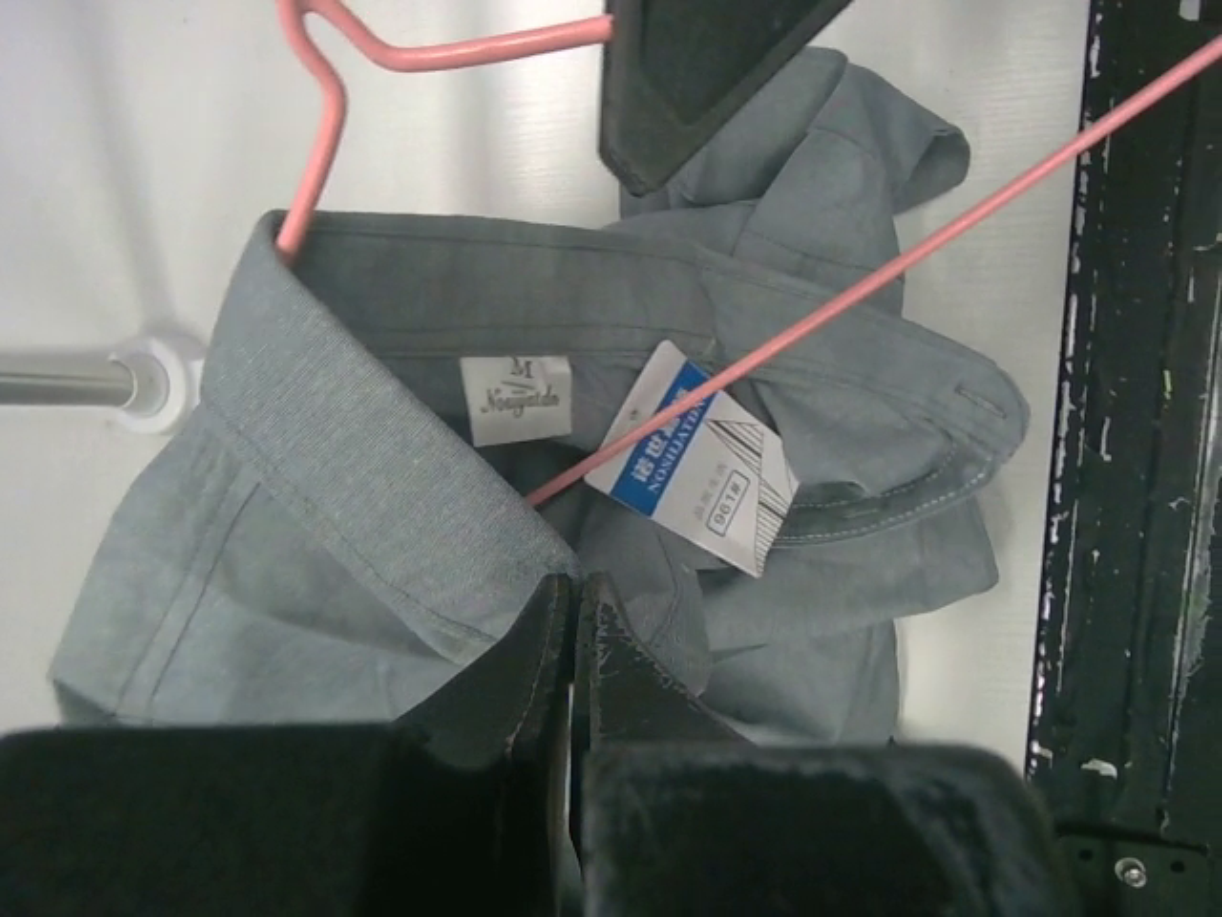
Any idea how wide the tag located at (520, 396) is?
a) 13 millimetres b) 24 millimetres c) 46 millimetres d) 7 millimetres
b
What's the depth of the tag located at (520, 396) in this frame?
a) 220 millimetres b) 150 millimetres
a
